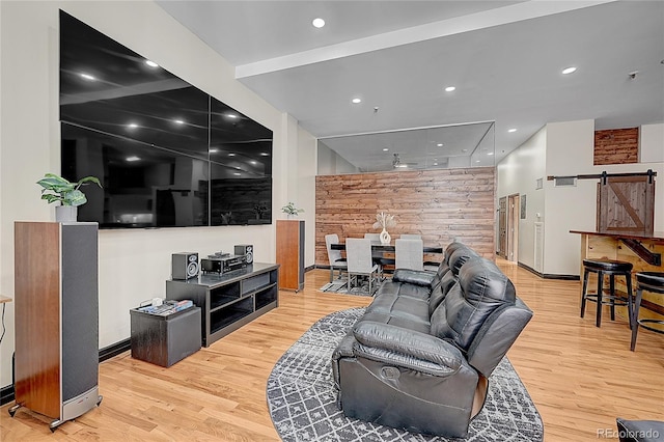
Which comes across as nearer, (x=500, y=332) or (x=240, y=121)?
(x=500, y=332)

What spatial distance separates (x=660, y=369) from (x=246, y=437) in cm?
334

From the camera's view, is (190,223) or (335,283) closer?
(190,223)

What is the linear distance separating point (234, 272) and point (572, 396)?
10.6 feet

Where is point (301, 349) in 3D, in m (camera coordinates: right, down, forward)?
(-0.29, 1.21, 2.72)

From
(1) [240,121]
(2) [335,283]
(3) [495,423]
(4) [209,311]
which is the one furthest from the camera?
(2) [335,283]

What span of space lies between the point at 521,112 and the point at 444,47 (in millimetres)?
2992

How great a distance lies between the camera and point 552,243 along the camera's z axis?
6.08 metres

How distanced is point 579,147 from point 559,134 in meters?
0.46

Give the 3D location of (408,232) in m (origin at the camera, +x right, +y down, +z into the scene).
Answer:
(1.70, 0.27, 6.44)

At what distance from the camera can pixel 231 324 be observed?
10.3 ft

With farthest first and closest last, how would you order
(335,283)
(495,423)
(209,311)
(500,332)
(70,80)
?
(335,283) > (209,311) > (70,80) > (495,423) > (500,332)

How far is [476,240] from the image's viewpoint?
19.5 feet

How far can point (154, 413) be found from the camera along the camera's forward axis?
6.06ft

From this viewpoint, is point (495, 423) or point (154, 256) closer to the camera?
point (495, 423)

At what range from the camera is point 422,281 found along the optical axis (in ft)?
10.6

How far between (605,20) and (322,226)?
556cm

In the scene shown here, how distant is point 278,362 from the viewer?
8.13 ft

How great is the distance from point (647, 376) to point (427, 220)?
4.16m

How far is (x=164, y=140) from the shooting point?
2.90 m

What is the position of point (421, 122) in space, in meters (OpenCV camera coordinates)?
(1.87, -2.04, 6.00)

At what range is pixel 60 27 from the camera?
2.09 m

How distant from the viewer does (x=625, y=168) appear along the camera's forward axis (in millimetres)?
5750
